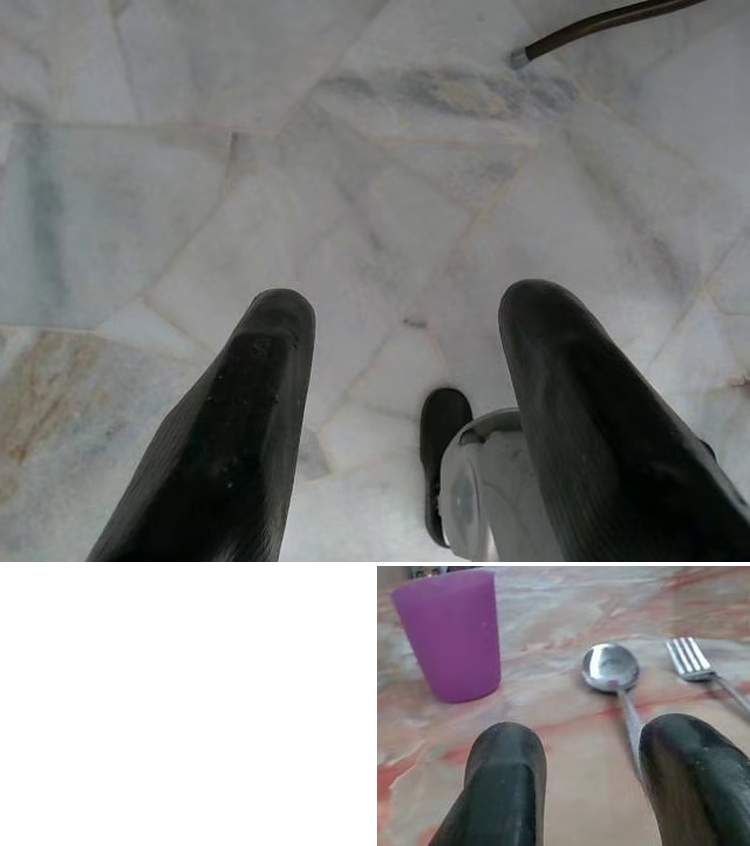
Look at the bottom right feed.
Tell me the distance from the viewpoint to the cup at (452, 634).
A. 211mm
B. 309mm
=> B
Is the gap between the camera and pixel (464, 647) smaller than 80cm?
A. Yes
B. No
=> A
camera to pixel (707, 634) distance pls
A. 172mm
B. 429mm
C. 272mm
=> B
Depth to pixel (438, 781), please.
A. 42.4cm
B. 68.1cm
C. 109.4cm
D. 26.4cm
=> D
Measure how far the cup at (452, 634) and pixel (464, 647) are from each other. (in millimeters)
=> 12mm
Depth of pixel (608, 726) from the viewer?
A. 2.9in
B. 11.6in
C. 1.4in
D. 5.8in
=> B
